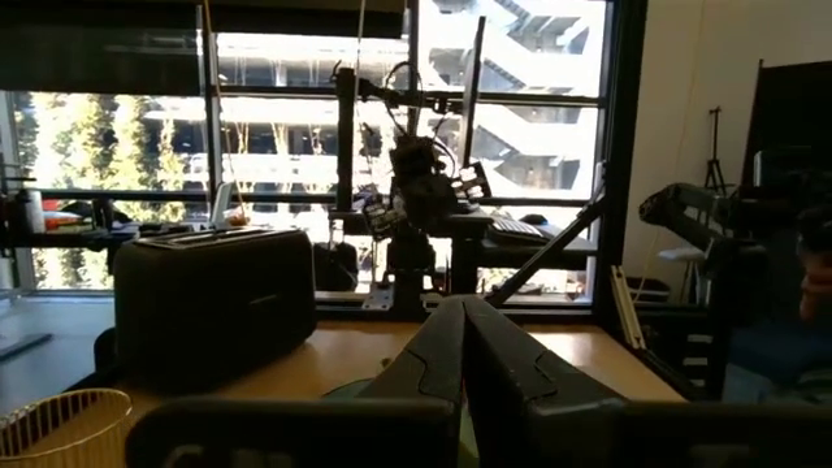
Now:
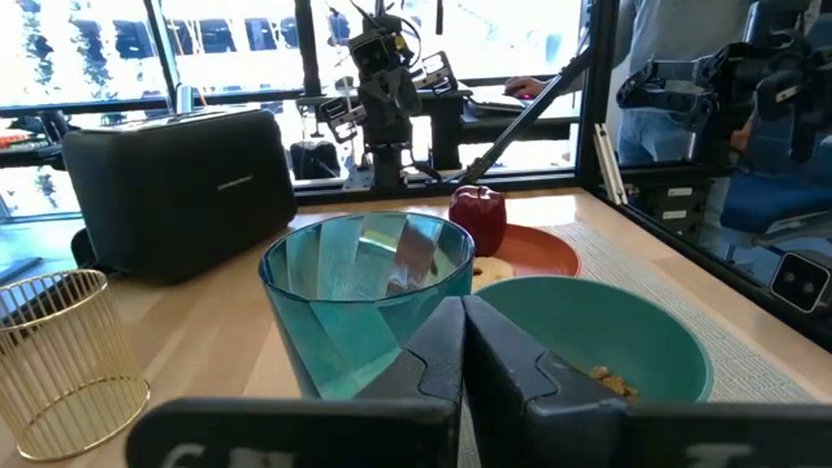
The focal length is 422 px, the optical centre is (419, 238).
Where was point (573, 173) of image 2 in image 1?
[590, 310]
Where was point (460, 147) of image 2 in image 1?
[479, 270]
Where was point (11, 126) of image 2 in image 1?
[63, 209]
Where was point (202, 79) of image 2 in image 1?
[241, 175]
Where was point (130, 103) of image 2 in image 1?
[174, 195]
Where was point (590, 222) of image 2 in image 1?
[607, 367]
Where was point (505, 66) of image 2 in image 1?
[523, 187]
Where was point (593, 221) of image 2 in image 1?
[610, 366]
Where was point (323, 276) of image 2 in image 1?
hidden
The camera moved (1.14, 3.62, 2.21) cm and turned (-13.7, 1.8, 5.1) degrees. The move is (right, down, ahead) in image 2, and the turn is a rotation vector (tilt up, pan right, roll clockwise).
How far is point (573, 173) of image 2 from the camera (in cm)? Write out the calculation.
Match in image 1: (590, 310)
Lens distortion: small
Corrected for the turn = (590, 310) rotated by (13.7, -1.8, -5.1) degrees = (575, 194)
Disparity in y = 194 - 173 = 21 px
Pixels from centre = 194 - 238 = -44 px
Depth = (focal length · move down - pixels from centre · move ahead) / disparity = (422 · 3.62 - (-44) · 2.21) / 21 = (1527.64 - (-97.24)) / 21 = 1624.88 / 21 = 77.4 cm
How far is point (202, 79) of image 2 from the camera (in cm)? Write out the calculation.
Match in image 1: (241, 175)
Lens distortion: small
Corrected for the turn = (241, 175) rotated by (13.7, -1.8, -5.1) degrees = (203, 83)
Disparity in y = 83 - 79 = 4 px, too small to triangulate
Depth by eye ≈ 297.8 cm
